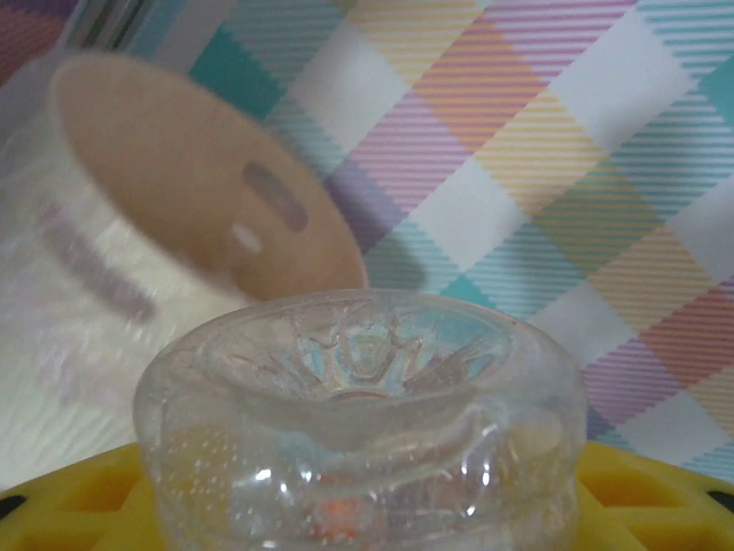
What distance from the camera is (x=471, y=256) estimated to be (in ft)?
1.570

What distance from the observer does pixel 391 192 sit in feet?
1.536

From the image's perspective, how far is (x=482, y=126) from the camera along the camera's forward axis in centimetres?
42.9

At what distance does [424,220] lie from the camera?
1.553 ft

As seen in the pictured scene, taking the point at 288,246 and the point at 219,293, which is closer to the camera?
the point at 219,293

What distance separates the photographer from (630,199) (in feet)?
1.406

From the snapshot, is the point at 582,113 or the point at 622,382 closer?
the point at 582,113

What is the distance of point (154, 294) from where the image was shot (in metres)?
0.231

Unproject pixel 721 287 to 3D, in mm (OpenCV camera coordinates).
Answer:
(359, 10, 443)

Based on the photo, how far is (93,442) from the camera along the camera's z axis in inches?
12.78

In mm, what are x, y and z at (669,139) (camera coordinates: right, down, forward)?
(279, -124, 403)

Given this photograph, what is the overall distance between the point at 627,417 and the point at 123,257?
547 mm

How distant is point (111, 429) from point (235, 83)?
33.7 cm

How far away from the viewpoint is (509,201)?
0.450m

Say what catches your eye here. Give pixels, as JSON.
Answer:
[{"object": "clear bottle", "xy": [361, 390]}]

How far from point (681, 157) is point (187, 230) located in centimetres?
46.2

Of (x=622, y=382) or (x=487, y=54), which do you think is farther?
(x=622, y=382)

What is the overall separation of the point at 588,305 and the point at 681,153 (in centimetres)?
16.7
